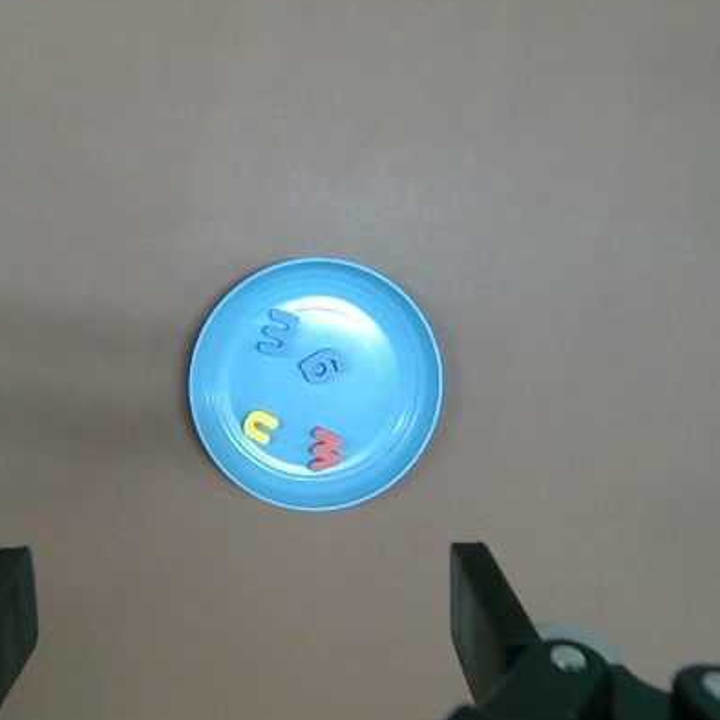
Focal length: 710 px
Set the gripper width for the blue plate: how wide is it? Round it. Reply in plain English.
Something like 20 cm.

